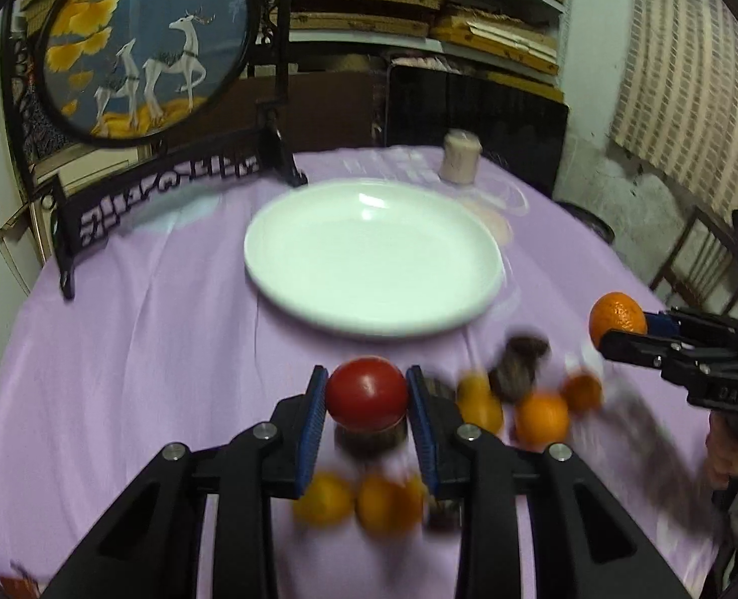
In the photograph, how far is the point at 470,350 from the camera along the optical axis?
0.246 metres

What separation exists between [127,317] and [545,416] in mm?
361

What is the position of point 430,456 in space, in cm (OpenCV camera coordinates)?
(1.7, 4.3, 7.5)

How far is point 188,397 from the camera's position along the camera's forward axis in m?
0.189

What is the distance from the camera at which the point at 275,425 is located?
0.088 metres

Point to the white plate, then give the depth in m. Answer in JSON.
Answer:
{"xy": [372, 258], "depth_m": 0.317}

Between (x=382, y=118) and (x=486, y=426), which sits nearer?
(x=486, y=426)

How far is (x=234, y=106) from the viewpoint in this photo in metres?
0.850

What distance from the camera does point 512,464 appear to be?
0.224 feet

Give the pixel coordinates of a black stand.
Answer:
(144, 50)

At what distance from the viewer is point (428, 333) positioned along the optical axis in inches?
10.04

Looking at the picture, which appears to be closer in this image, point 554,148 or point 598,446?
point 598,446

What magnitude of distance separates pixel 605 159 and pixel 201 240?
169.6 cm

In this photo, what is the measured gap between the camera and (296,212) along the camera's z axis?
347 mm

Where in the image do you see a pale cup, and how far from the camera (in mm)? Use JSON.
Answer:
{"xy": [461, 158], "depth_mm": 461}

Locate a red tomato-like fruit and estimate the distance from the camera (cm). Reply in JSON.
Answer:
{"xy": [366, 393], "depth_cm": 10.4}

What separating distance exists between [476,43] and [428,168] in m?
0.884

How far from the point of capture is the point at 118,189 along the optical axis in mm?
287

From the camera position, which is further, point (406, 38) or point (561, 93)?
point (561, 93)

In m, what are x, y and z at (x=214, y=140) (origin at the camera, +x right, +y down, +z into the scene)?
(-0.217, -0.224, 0.354)

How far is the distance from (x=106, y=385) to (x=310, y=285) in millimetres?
212
